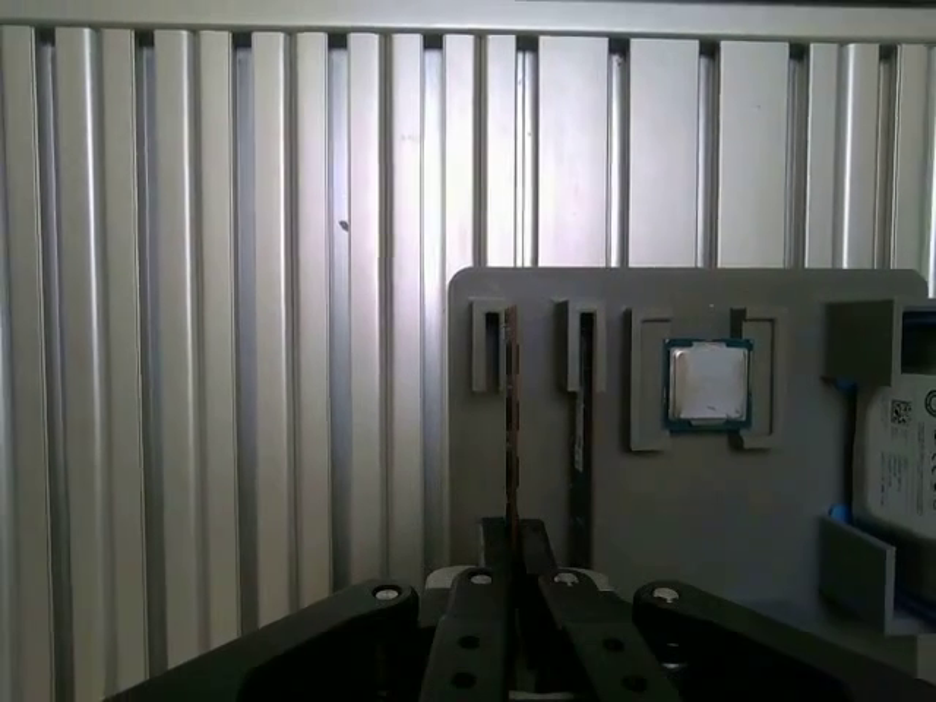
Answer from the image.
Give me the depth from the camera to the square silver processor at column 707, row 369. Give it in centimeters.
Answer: The square silver processor at column 707, row 369 is at a depth of 23.0 centimeters.
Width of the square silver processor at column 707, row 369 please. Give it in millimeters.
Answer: In reality, the square silver processor at column 707, row 369 is 32 millimeters wide.
